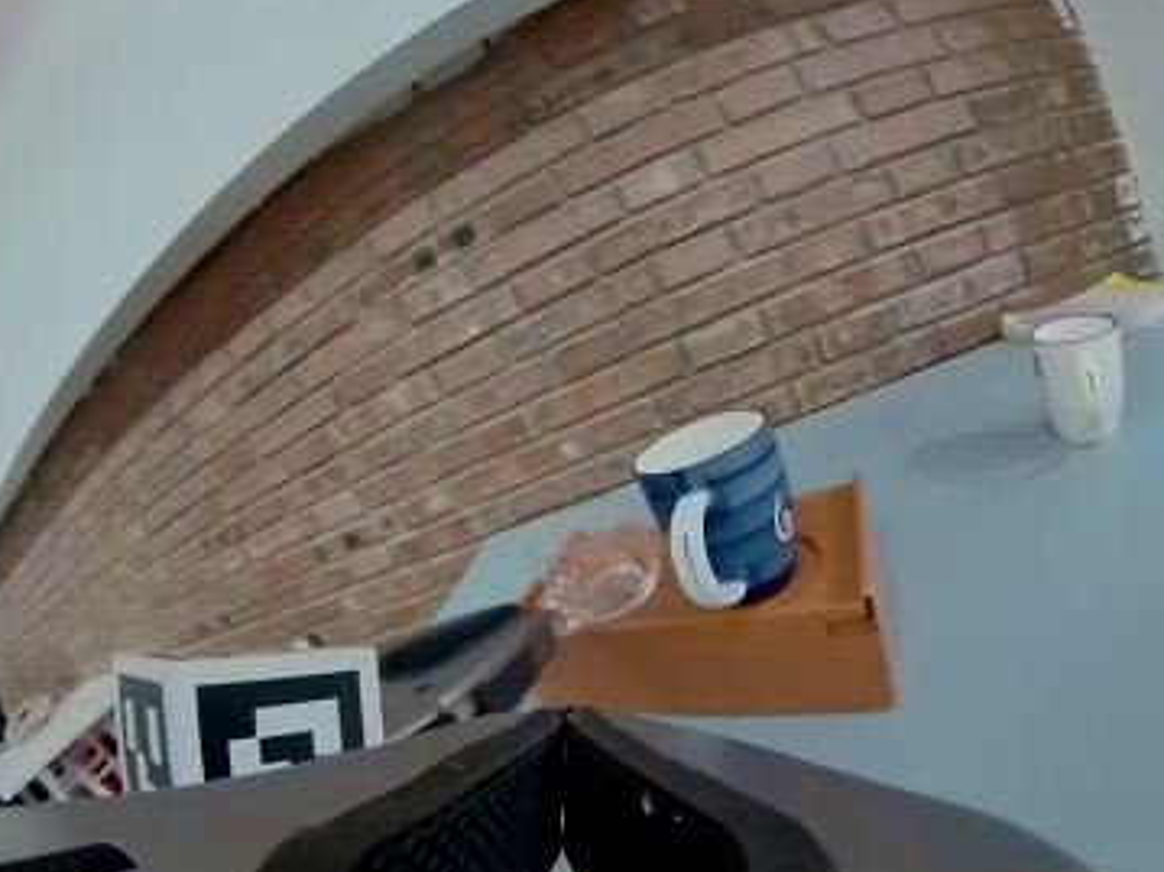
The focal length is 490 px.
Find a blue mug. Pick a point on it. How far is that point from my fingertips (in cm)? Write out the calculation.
Where the fingertips would meet: at (532, 710), depth ≈ 10.7 cm
Blue mug: at (718, 487), depth ≈ 22.4 cm
Forward = object depth − fingertip depth = 22.4 − 10.7 = 11.7 cm
Right of the fingertips ≈ 8.0 cm
Down from the fingertips ≈ -4.9 cm
Distance = √(forward² + right² + down²) = √(11.7² + 8.0² + (-4.9)²) = 15.0 cm
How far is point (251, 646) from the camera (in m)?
1.062
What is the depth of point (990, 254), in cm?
52.9
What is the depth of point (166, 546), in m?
1.004
